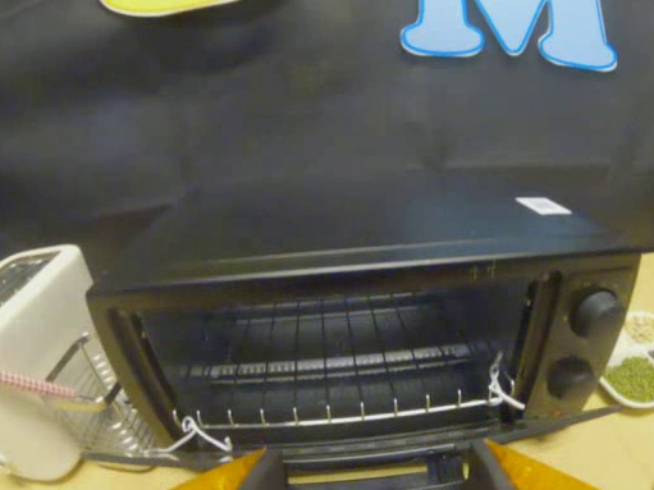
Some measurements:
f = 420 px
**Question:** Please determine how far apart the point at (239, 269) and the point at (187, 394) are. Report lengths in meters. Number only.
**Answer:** 0.150

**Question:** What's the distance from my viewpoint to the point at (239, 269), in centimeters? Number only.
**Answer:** 21.8

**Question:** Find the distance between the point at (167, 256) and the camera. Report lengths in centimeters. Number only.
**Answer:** 24.8

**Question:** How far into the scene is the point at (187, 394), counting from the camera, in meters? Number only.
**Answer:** 0.288

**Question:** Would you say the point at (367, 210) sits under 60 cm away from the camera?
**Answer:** Yes.

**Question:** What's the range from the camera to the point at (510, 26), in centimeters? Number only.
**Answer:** 46.4

